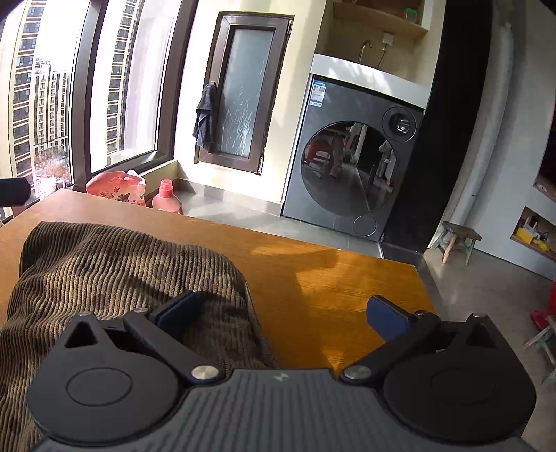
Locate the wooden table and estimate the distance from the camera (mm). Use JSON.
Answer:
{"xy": [348, 278], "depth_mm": 285}

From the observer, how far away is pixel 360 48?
1.481m

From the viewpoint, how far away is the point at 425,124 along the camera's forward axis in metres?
1.123

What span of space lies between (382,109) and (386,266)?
111.6cm

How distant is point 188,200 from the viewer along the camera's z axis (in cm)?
150.4

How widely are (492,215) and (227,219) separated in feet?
6.556

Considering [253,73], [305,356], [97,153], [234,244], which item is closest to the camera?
[305,356]

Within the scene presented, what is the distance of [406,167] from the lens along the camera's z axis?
4.076 feet

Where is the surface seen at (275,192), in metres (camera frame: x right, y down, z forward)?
(-0.036, -0.254, 1.518)

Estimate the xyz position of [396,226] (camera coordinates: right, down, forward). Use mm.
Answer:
(666, -57, 1414)

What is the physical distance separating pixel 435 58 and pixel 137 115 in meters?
1.734

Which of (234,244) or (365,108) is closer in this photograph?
(234,244)

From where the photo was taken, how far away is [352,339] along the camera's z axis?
0.208m

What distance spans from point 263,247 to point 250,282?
6.5cm

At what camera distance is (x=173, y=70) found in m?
1.226

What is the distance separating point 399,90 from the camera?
3.587ft

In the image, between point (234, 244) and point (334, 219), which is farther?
point (334, 219)

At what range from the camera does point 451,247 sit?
4.642 ft
